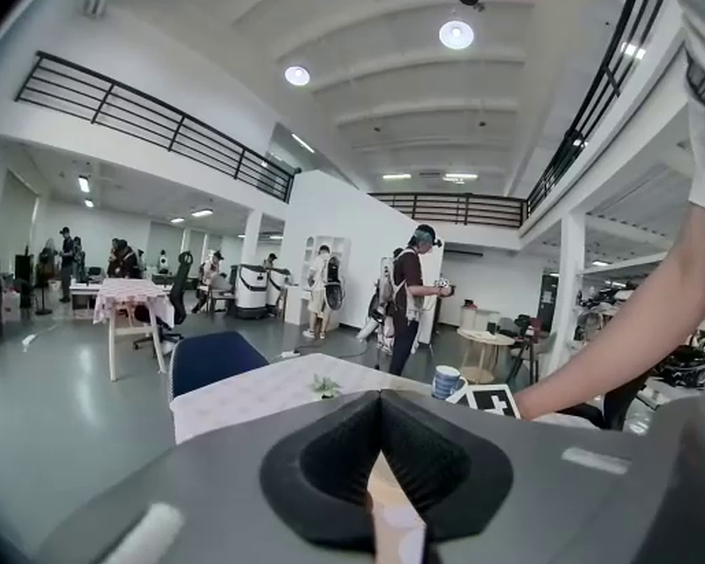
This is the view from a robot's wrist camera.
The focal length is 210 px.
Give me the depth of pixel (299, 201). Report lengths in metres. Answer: 4.929 m.
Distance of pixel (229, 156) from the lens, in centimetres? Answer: 371.9 cm.
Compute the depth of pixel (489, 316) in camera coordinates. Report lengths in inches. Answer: 192.6 in.
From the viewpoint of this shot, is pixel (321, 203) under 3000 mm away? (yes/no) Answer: No.
